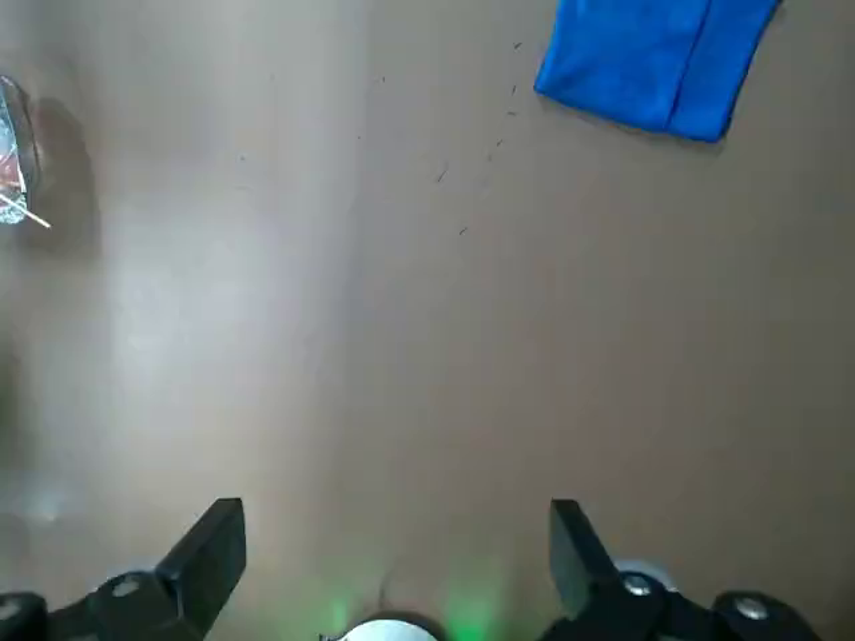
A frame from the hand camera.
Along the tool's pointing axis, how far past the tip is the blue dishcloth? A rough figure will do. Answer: That'd be 12 in.
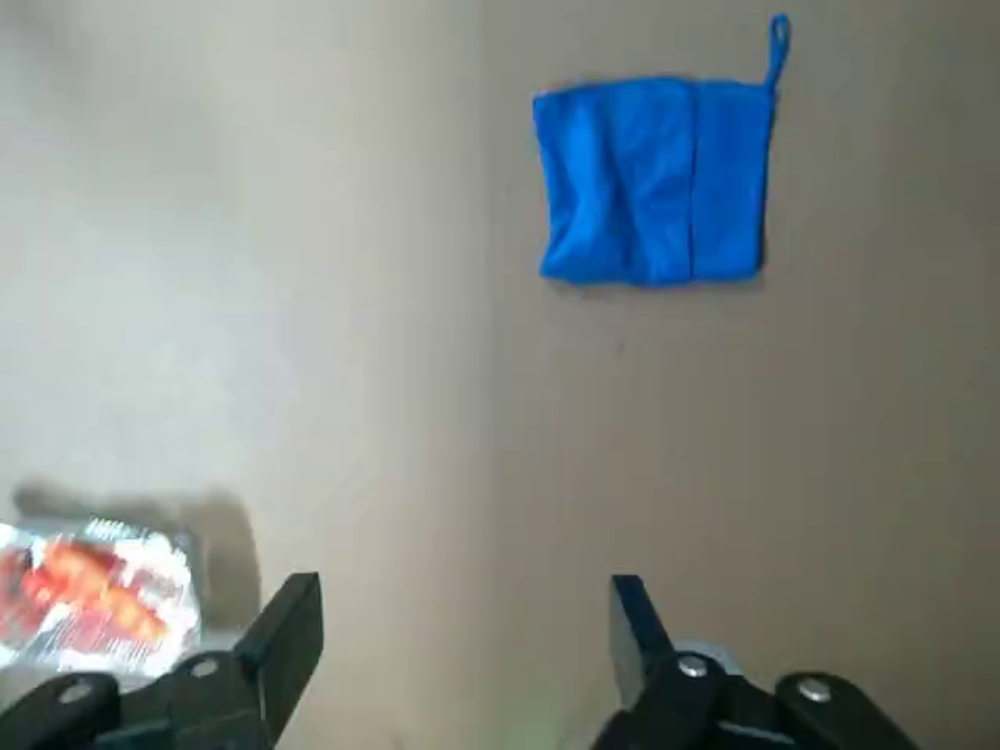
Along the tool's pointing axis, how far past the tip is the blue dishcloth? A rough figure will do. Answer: That'd be 12 in.
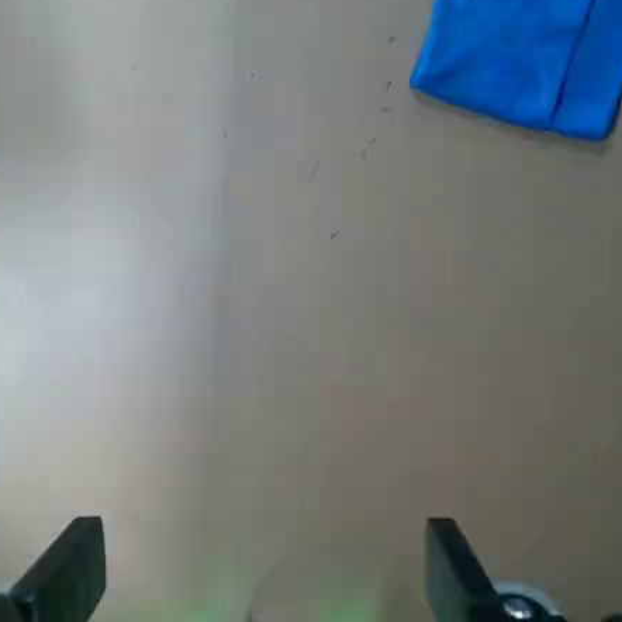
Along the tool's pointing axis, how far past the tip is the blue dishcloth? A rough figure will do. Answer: That'd be 12 in.
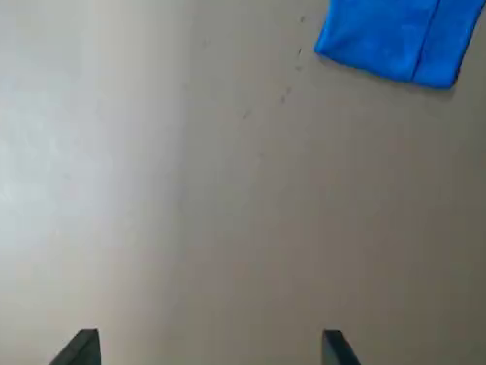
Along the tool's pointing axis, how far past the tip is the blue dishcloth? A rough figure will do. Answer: That'd be 12 in.
